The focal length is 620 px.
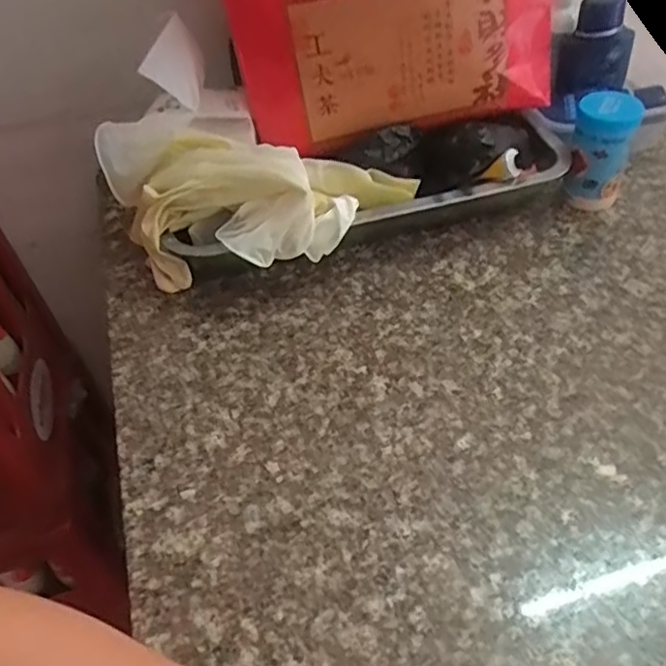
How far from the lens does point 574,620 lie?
0.32 m

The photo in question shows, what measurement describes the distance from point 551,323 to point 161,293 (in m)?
0.31

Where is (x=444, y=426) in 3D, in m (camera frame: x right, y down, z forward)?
(0.074, 0.062, 0.410)

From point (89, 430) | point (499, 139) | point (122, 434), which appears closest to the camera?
point (122, 434)

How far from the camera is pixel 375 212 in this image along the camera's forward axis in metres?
0.49

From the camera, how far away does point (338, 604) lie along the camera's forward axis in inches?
13.28

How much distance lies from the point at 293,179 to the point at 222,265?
0.341 feet

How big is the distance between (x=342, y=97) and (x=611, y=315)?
0.27 metres

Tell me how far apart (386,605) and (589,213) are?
15.12 inches

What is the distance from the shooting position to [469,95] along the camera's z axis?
506 millimetres

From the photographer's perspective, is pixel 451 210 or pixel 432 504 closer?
pixel 432 504

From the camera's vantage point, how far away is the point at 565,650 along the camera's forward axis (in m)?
0.31

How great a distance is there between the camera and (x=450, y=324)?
18.52 inches

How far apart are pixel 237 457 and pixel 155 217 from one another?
0.20 m

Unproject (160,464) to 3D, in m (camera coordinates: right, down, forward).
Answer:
(-0.113, 0.086, 0.404)

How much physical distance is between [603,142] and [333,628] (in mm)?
420

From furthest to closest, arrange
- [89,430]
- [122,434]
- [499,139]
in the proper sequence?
[89,430] → [499,139] → [122,434]

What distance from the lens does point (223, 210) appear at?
481 millimetres

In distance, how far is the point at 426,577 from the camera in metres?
0.34

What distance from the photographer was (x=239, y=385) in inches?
17.51

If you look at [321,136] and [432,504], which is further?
[321,136]

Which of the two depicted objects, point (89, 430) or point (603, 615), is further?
point (89, 430)

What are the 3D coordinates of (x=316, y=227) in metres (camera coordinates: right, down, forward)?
(-0.013, -0.080, 0.470)
